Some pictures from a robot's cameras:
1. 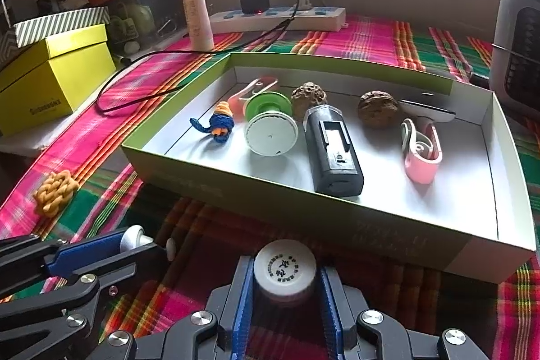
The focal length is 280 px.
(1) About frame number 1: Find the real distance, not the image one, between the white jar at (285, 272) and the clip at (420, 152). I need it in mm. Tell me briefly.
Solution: Straight line: 117 millimetres.
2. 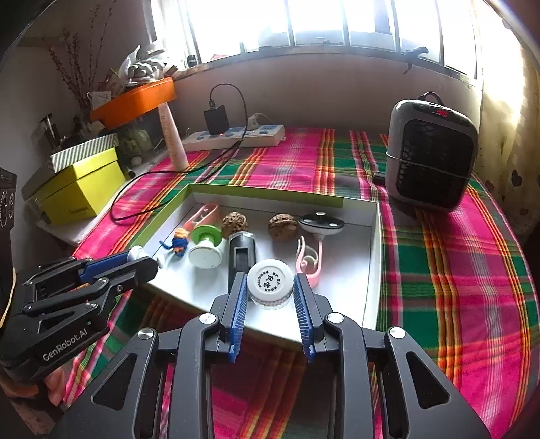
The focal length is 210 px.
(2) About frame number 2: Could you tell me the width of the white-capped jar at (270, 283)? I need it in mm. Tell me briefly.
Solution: 26 millimetres, roughly.
